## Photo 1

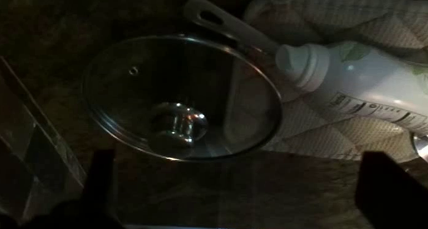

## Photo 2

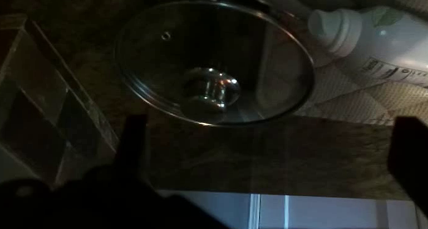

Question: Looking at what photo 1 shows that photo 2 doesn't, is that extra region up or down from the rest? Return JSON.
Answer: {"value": "up"}

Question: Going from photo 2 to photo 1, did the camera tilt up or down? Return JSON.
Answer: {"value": "up"}

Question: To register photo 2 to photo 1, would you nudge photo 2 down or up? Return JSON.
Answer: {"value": "down"}

